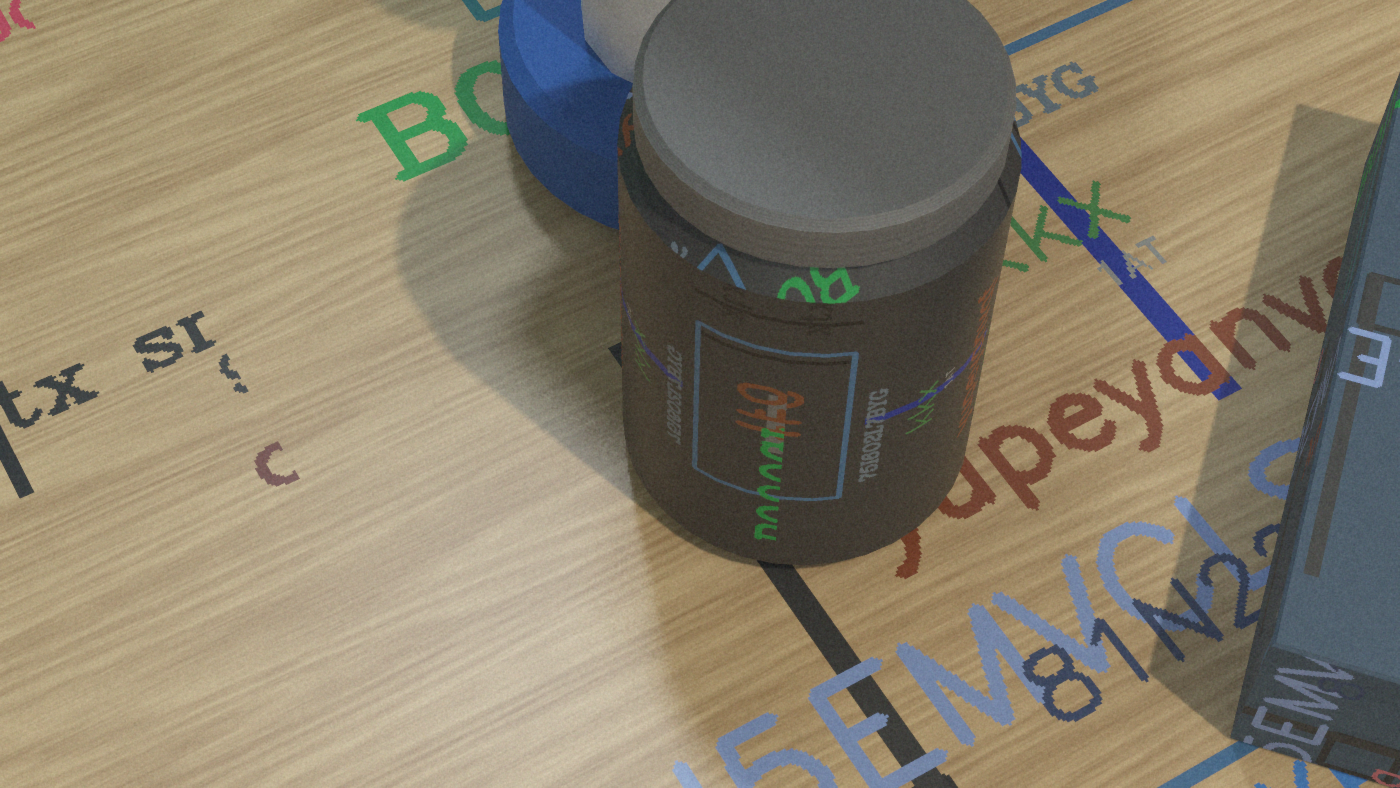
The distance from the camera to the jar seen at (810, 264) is 45.8 cm.
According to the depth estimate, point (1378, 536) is 50.6 cm from the camera.
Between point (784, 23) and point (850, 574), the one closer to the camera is point (784, 23).
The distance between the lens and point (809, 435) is 50.0 cm.
